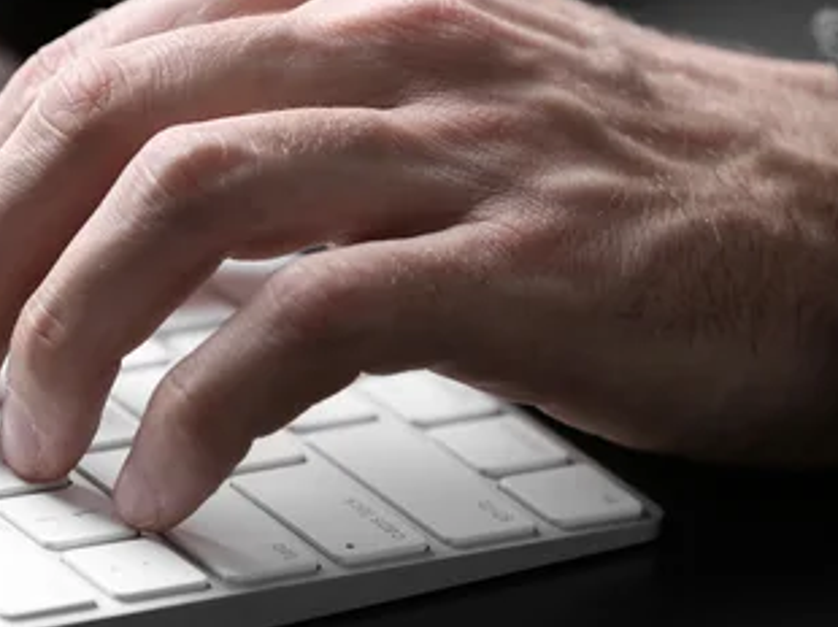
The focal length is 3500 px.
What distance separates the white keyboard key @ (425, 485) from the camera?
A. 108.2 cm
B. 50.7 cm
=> B. 50.7 cm
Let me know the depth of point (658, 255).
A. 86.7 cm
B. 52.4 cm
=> B. 52.4 cm
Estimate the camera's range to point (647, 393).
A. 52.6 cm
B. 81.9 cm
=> A. 52.6 cm
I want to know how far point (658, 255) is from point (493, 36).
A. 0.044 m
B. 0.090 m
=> A. 0.044 m
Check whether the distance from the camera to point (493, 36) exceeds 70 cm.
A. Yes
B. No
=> B. No
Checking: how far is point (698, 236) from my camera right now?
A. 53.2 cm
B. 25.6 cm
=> A. 53.2 cm
